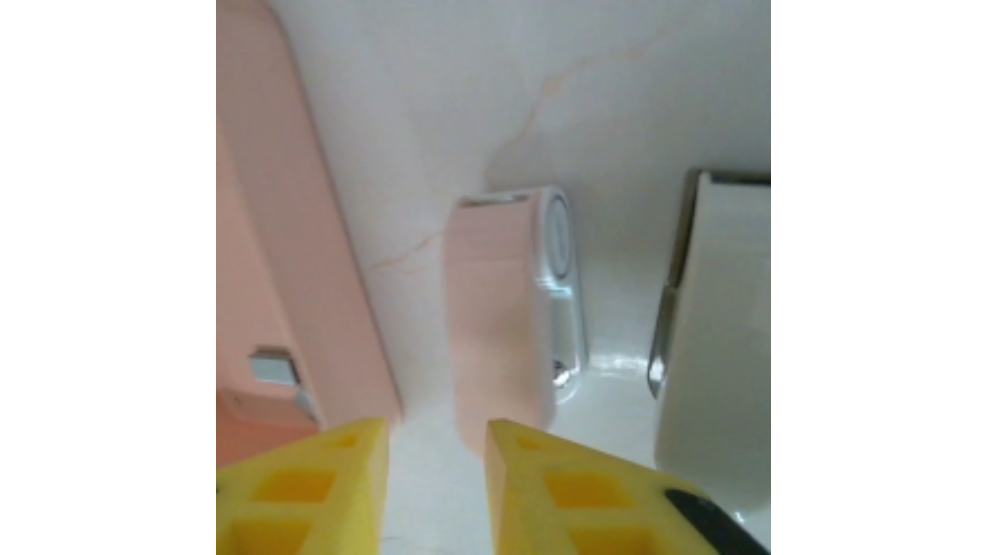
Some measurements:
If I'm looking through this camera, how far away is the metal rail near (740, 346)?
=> About 8.0 cm
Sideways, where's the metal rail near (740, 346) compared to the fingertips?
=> 5.4 cm to the right
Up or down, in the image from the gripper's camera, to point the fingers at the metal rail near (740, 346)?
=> Up
